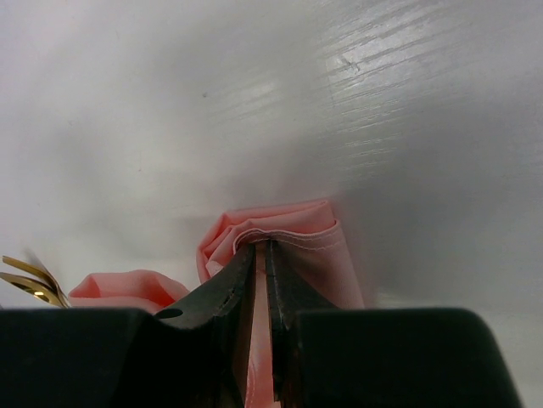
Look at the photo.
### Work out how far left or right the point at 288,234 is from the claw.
1.2 cm right

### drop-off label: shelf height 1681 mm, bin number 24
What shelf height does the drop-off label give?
1681 mm

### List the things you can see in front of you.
pink fabric, gold-coloured metal object, pale surface, dark gripper

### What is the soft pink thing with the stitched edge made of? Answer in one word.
Fabric

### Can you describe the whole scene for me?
I'm looking down at a pale, slightly shiny surface with light reflecting off its upper part. Folded pink fabric with a stitched edge lies near the bottom, between and beside the dark fingers of my gripper. Part of a shiny gold-coloured metal object shows at the left edge.

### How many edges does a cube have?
12 edges

